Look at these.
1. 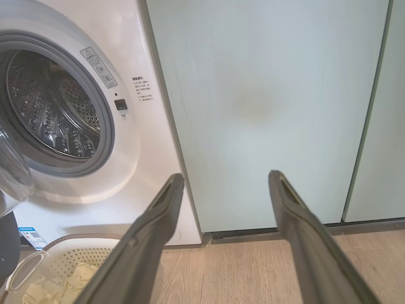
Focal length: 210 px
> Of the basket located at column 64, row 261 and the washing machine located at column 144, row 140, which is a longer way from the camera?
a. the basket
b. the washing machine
a
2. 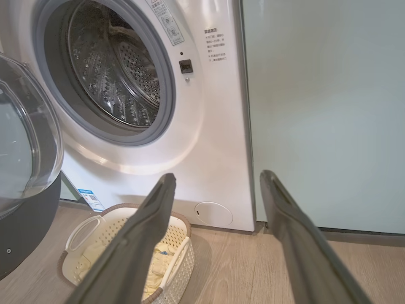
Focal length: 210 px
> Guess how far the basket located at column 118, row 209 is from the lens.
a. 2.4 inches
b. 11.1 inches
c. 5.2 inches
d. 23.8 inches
d
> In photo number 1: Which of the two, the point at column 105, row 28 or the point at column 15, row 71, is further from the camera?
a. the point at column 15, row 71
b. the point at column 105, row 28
a
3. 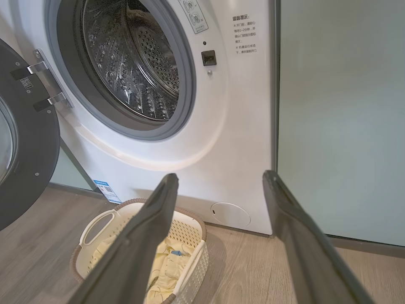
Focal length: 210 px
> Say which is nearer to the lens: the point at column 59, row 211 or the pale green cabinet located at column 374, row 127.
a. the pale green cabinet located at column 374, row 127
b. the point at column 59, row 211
a
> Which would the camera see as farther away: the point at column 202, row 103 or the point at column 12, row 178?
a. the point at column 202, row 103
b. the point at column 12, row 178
b
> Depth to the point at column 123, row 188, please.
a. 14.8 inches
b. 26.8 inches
b
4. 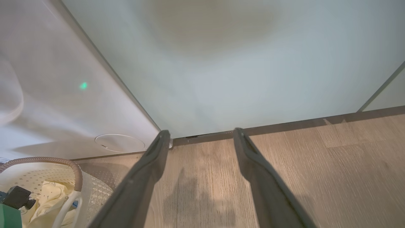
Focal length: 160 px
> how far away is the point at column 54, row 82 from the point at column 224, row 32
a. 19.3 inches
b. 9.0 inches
b
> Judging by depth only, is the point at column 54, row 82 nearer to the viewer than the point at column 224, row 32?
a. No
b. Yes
a
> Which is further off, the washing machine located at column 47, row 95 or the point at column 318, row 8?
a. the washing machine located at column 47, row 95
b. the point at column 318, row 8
a
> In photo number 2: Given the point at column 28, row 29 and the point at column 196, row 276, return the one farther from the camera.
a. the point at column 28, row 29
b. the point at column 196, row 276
b
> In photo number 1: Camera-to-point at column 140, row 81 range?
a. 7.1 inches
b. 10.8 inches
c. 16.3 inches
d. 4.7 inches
c
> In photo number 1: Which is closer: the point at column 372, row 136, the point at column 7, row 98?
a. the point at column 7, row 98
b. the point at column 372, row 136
b
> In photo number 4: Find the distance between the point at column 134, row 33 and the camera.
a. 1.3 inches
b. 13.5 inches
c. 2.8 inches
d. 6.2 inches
d
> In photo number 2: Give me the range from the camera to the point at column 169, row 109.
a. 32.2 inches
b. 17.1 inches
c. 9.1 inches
b
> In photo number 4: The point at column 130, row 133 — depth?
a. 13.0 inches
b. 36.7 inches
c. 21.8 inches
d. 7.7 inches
a
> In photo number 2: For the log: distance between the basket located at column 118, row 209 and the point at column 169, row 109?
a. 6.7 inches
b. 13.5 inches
b
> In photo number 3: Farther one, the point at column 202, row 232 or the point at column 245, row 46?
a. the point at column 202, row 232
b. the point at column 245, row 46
a
